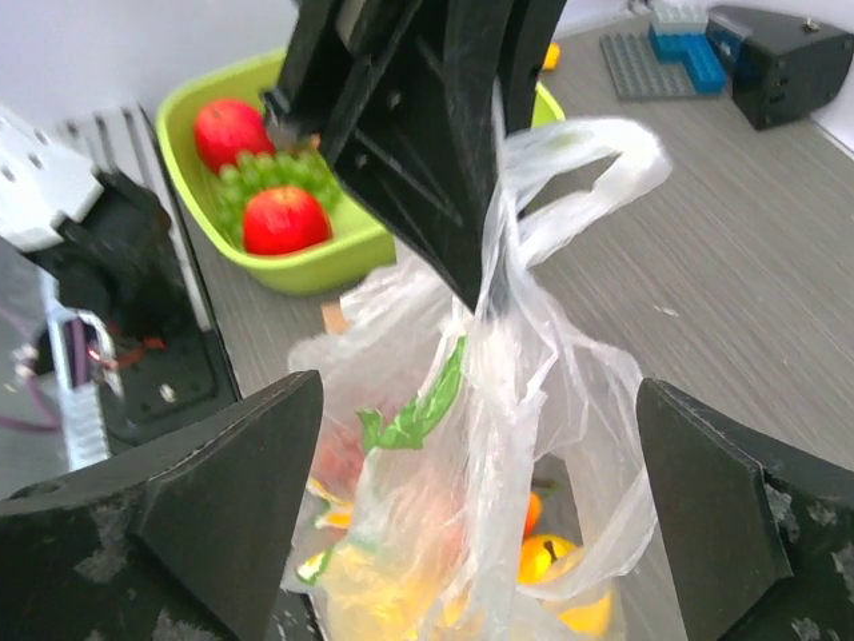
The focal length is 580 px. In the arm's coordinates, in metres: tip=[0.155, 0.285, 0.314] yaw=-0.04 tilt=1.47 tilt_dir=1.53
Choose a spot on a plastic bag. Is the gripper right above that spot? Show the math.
Plastic bag: at (467, 397)
Where the gripper would land: (470, 473)
Error right in the image ≈ -0.002 m
Error up in the image ≈ 0.028 m
Image right, in the arm's axes = (cos(yaw), sin(yaw)) = (cos(-0.04), sin(-0.04)) = (0.999, -0.040)
Image up, in the arm's axes = (-sin(yaw), cos(yaw)) = (0.040, 0.999)
Move = error right · image right + error up · image up = -0.002 · (0.999, -0.040) + 0.028 · (0.040, 0.999) = (-0.001, 0.028) m
New position = tip + move = (0.155, 0.285) + (-0.001, 0.028) = (0.154, 0.313) m
Length of the move = √((-0.001)² + 0.028²) = 0.028 m
Lined up (within 0.02 m)? 0.028 ≥ 0.02, so no
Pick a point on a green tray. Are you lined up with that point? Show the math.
Green tray: at (334, 263)
Where the gripper would land: (470, 473)
Error right in the image ≈ -0.119 m
Error up in the image ≈ 0.243 m
Image right, in the arm's axes = (cos(yaw), sin(yaw)) = (cos(-0.04), sin(-0.04)) = (0.999, -0.040)
Image up, in the arm's axes = (-sin(yaw), cos(yaw)) = (0.040, 0.999)
Move = error right · image right + error up · image up = -0.119 · (0.999, -0.040) + 0.243 · (0.040, 0.999) = (-0.109, 0.248) m
New position = tip + move = (0.155, 0.285) + (-0.109, 0.248) = (0.046, 0.533) m
Length of the move = √((-0.109)² + 0.248²) = 0.271 m
Lined up (within 0.02 m)? 0.271 ≥ 0.02, so no
